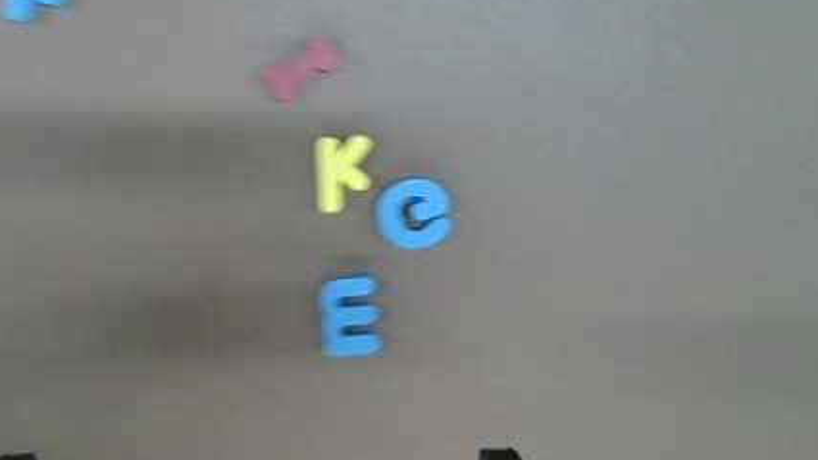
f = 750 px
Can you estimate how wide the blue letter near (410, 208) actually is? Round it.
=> 3 cm
